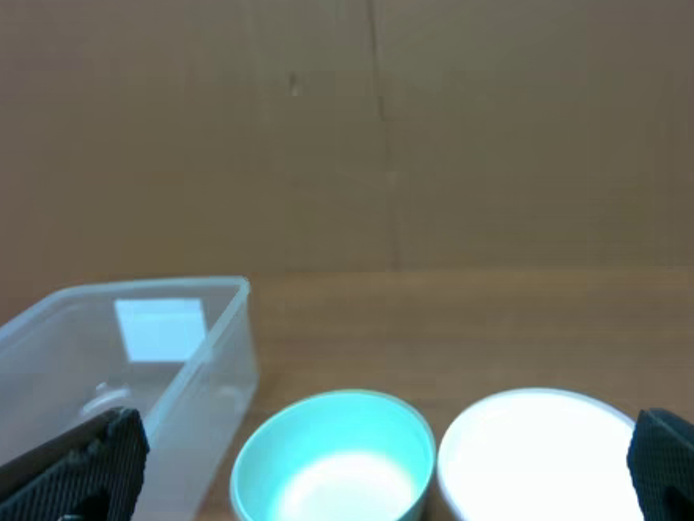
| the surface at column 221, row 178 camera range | 0.660 m |
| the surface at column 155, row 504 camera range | 0.300 m |
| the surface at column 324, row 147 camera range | 0.610 m |
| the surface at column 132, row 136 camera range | 0.663 m |
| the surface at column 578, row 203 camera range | 0.565 m |
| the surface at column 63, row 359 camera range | 0.455 m |
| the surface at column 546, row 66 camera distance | 0.515 m |
